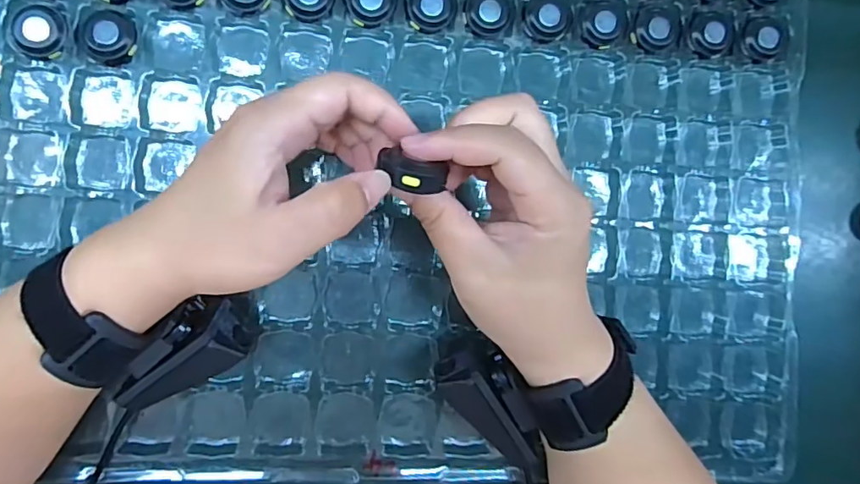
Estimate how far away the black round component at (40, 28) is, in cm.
29.9
